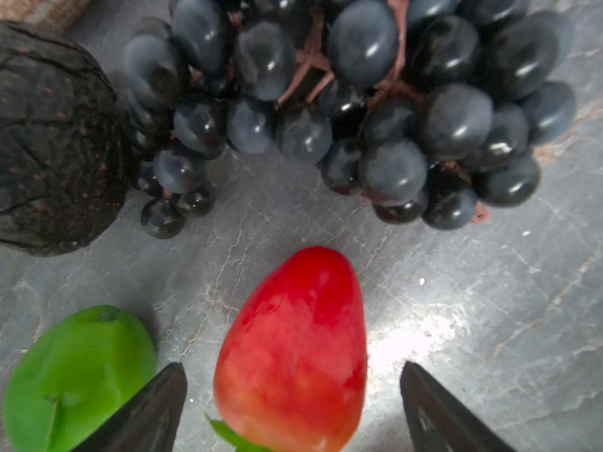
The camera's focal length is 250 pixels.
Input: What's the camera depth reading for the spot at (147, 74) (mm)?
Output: About 71 millimetres.
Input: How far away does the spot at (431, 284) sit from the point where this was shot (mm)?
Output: Depth: 119 millimetres.
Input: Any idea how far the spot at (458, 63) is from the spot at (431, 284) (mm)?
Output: Best guess: 84 millimetres.
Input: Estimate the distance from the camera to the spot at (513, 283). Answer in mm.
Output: About 115 millimetres from the camera.
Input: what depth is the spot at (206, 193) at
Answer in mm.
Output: Depth: 111 millimetres.
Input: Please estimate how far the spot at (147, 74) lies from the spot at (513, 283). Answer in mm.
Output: I get 159 millimetres.
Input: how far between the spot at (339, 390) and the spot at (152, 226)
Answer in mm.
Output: Best guess: 98 millimetres.
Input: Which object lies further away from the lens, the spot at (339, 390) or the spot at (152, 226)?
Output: I'd go with the spot at (152, 226).
